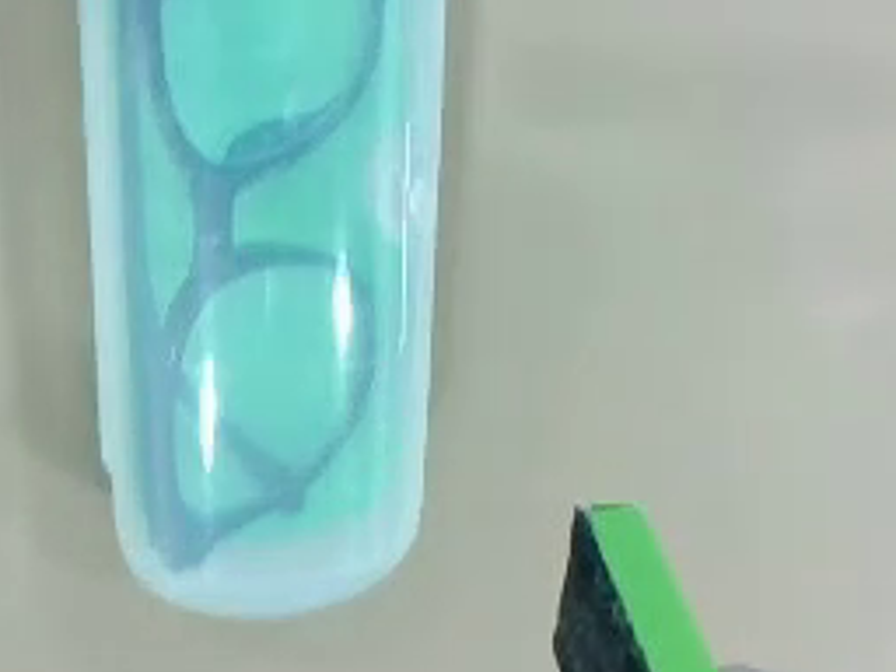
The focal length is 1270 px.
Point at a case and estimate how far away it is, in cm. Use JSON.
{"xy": [257, 264], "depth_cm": 22.6}
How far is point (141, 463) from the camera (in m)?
0.233
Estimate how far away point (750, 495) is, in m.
0.289
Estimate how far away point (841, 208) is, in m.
0.266
